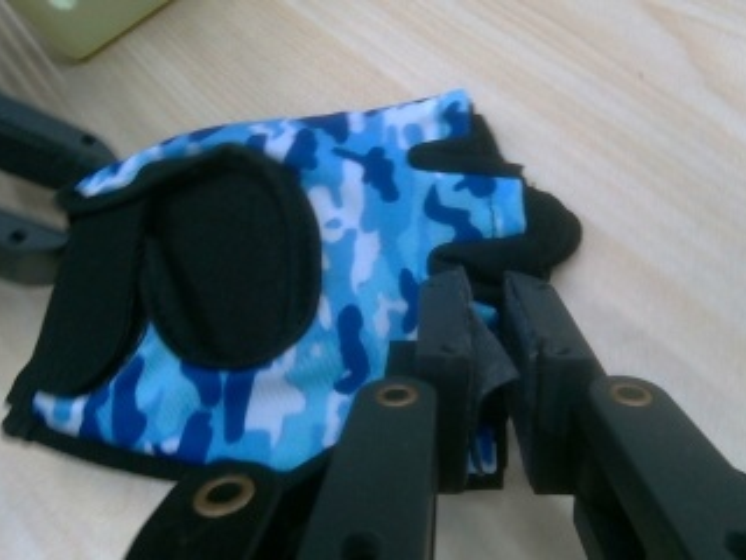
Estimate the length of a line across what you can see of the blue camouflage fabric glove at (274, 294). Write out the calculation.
True size: about 12.5 cm
Endpoints: (42, 329), (573, 251)
Size in pixels = sqrt((573 - 42)^2 + (329 - 251)^2) = 537 px
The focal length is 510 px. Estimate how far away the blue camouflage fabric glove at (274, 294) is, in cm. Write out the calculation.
Depth = focal length * true size / size in pixels = 510 * 12.5 / 537 = 11.9 cm
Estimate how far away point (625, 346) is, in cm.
11.5
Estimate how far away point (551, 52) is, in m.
0.15
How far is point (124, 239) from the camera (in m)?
0.12
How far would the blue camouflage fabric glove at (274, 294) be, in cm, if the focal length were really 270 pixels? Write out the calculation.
Depth = focal length * true size / size in pixels = 270 * 12.5 / 537 = 6.3 cm
